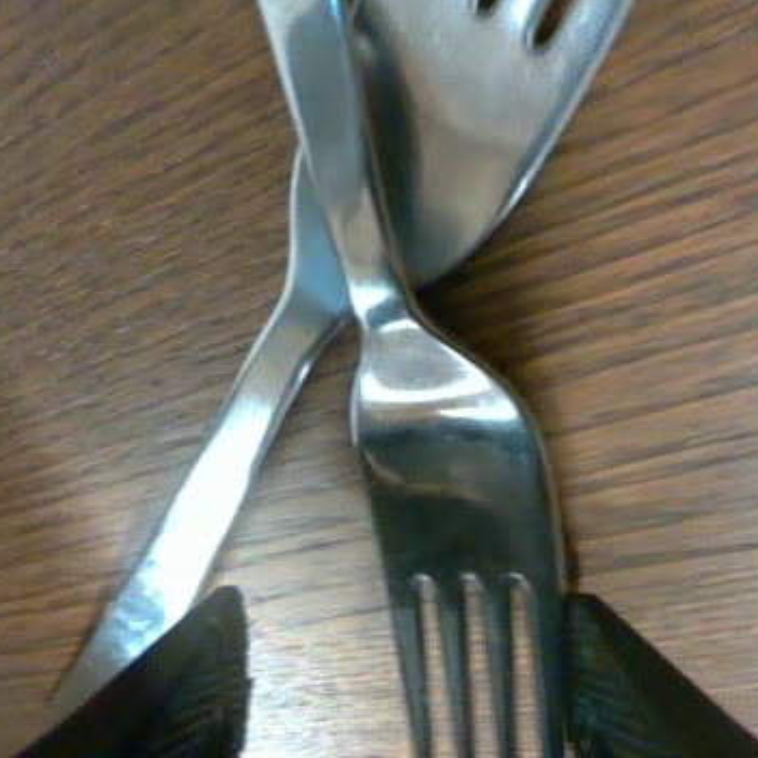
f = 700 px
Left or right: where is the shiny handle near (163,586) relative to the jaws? Left.
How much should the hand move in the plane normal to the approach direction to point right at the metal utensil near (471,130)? Move the gripper 0.8 centimetres to the right and 6.3 centimetres up.
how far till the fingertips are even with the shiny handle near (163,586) 2.3 centimetres along the approach axis.
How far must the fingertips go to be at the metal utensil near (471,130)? Close to 6.4 centimetres.
